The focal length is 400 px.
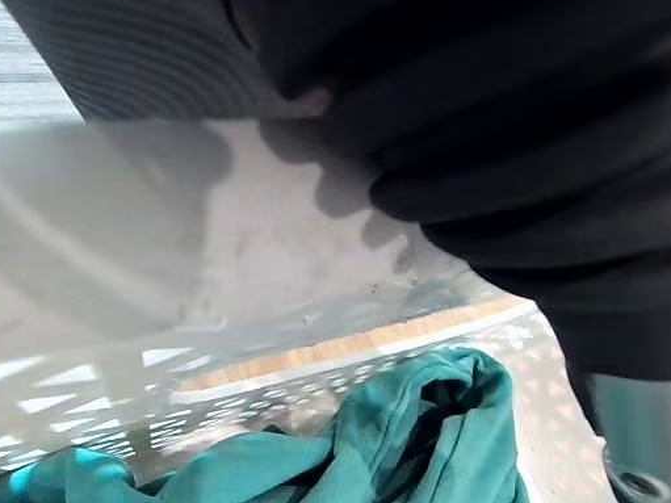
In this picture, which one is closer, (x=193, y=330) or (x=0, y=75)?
(x=193, y=330)

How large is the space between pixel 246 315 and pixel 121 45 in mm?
56

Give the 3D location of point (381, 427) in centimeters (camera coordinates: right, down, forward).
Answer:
(1.7, 6.7, 14.8)

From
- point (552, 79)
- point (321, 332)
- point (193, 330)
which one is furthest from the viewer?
point (321, 332)

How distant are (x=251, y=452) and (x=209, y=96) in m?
0.102

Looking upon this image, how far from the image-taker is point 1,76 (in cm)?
77.0

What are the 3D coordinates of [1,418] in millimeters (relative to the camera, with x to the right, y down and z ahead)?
(-69, 34, 76)

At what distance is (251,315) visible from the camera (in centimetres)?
9.2

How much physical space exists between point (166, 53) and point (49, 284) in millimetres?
40

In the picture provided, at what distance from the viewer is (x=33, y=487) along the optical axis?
10.9 cm

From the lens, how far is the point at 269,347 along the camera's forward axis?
110mm

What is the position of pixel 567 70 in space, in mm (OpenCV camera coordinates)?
(21, -16, 39)

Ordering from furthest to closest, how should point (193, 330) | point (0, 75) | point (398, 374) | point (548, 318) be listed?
point (0, 75) > point (398, 374) > point (193, 330) > point (548, 318)

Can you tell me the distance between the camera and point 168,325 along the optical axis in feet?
0.279

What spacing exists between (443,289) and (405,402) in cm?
5.8

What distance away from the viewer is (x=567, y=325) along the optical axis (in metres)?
0.064

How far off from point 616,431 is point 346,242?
0.213 feet

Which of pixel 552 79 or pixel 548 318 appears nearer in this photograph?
pixel 552 79

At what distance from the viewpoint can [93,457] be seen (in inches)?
4.18

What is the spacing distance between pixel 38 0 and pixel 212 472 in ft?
0.376

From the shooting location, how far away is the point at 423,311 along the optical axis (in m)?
0.127

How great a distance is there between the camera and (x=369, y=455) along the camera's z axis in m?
0.143

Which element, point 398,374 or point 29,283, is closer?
point 29,283
